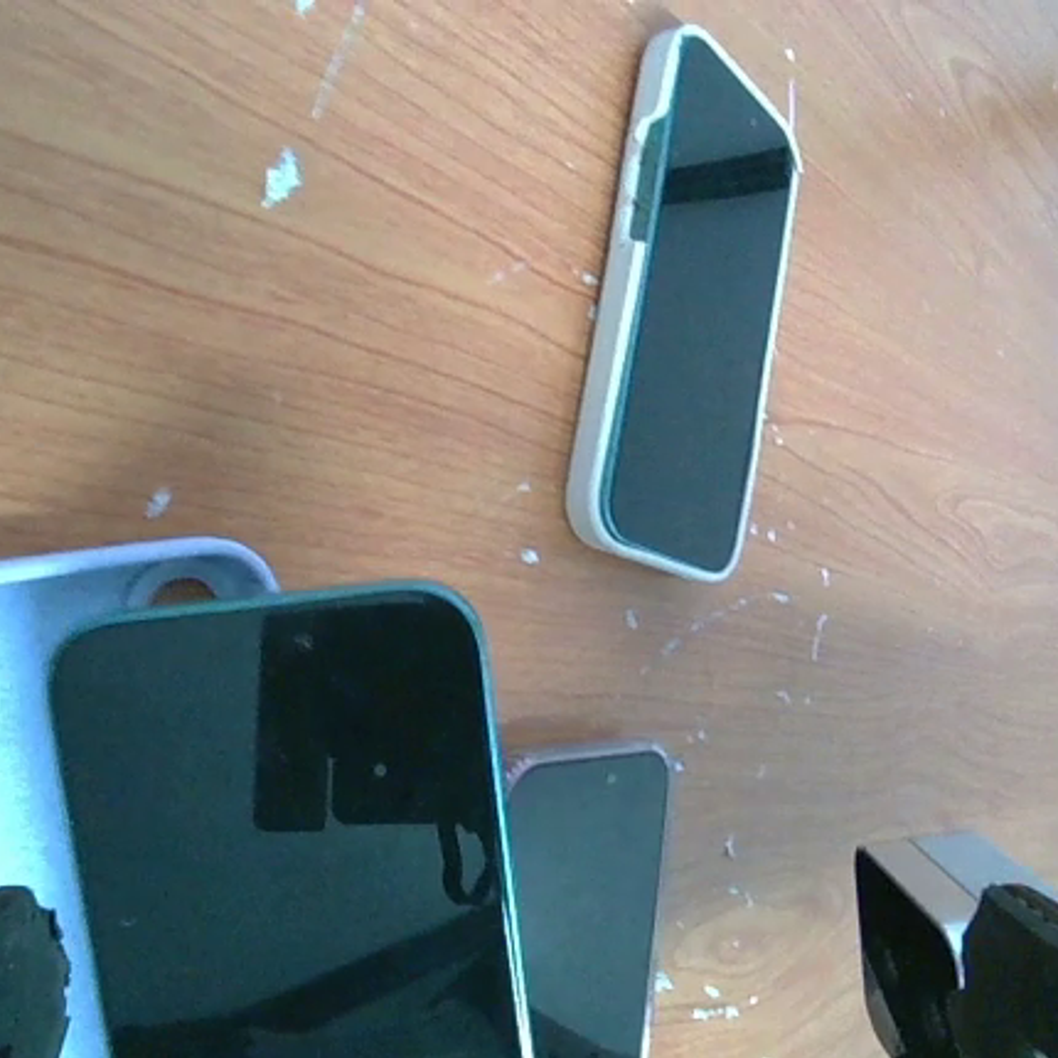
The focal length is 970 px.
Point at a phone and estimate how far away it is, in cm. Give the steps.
Pixel: (668, 436)
Opposite edges: (647, 563), (730, 63)
Size in the image = √((730 − 647)² + (563 − 63)²) = 507 px
Actual size ≈ 15.1 cm
Depth = focal length × actual size / size in the image = 970 × 15.1 / 507 = 28.9 cm
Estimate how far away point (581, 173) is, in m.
0.258
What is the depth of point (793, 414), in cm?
34.8
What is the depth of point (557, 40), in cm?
24.8
